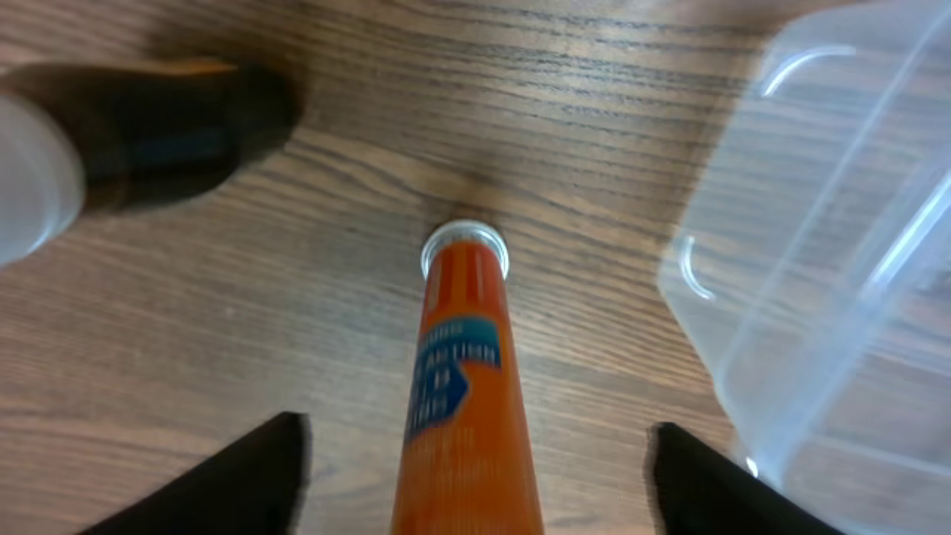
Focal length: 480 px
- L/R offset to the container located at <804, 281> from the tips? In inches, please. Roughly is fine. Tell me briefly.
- Should be 5 in right.
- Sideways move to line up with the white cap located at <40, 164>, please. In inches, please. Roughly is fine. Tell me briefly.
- From here, 3 in left.
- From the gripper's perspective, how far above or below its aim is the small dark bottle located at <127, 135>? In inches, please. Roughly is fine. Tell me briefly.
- Just 2 in up.
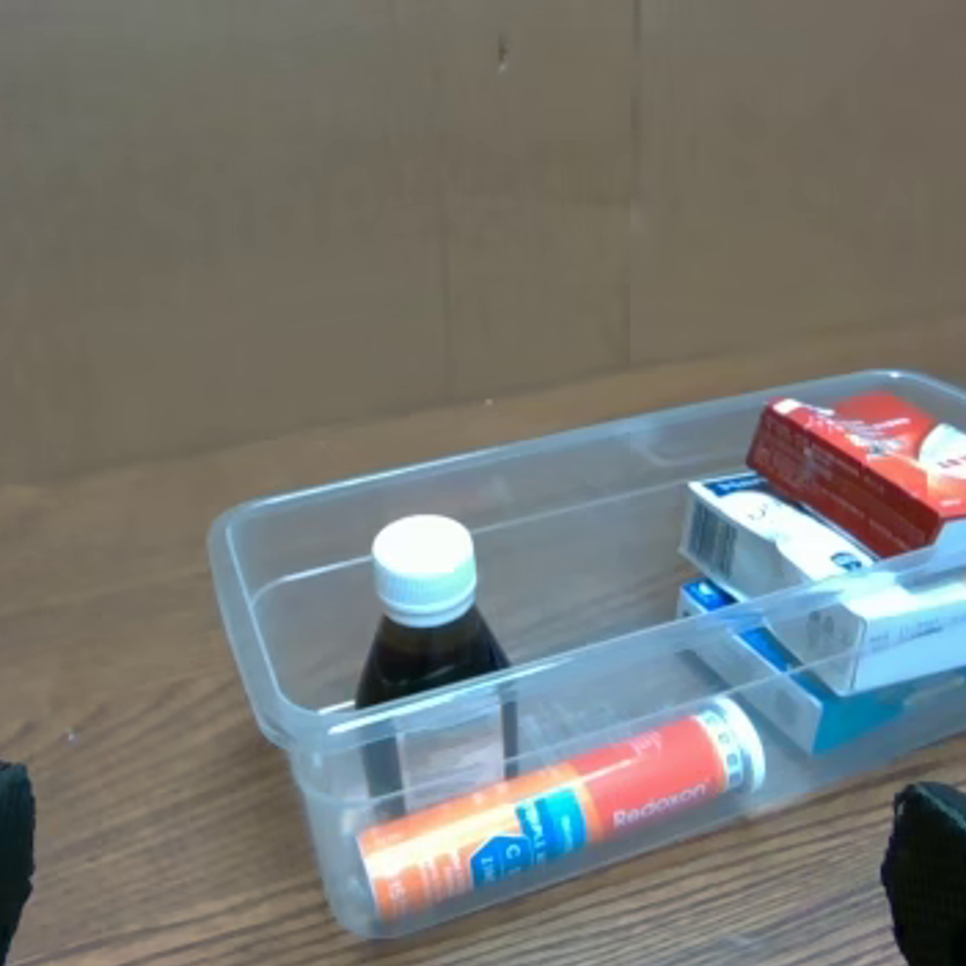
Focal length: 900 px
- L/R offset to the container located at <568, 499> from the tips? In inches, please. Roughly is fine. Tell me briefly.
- Should be 2 in right.
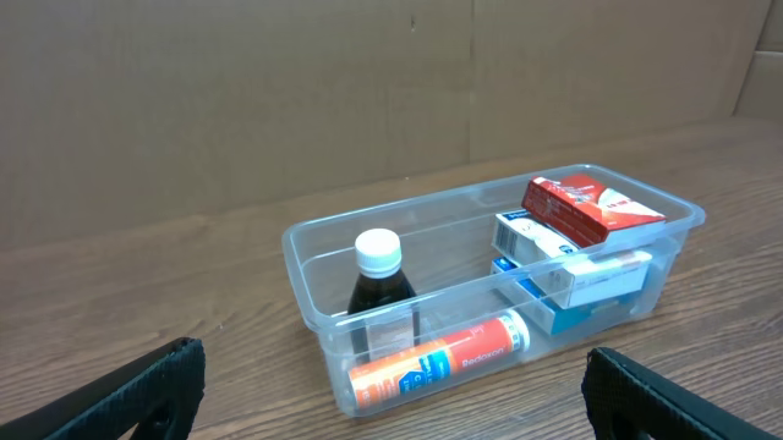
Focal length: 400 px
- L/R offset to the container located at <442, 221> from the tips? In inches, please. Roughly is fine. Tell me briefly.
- Should be 2 in right.
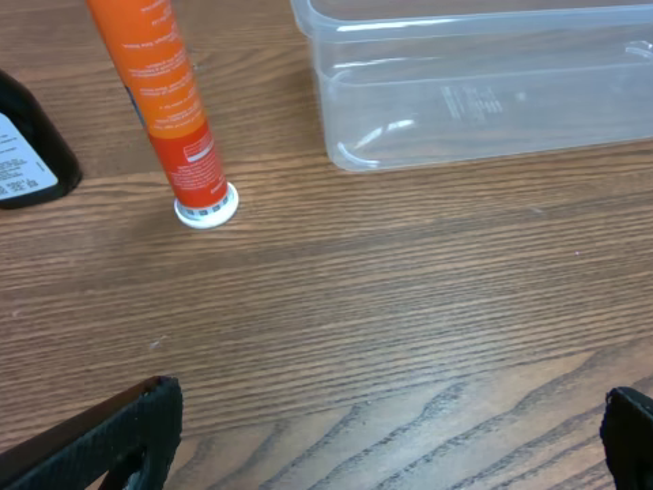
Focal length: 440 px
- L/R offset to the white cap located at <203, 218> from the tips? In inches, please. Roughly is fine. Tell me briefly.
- Should be 4 in left.
